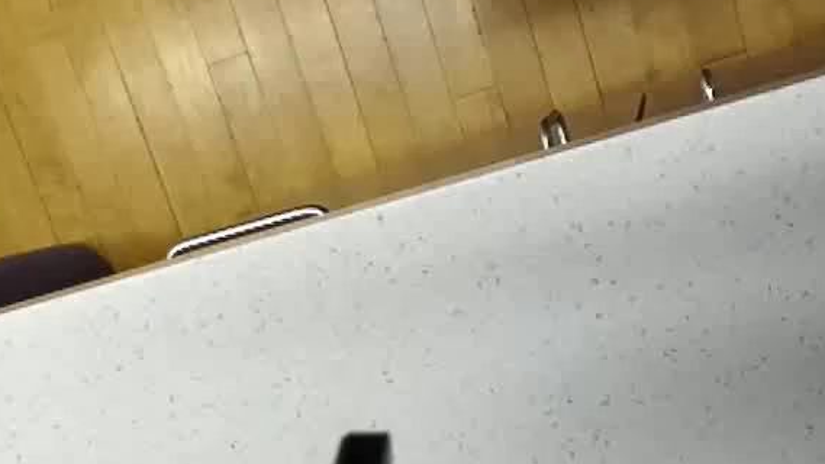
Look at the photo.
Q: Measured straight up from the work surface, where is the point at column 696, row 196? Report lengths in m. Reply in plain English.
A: The point at column 696, row 196 is 0.000 m above the work surface.
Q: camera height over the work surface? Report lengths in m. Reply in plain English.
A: The lens's height over the work surface is 0.449 m.
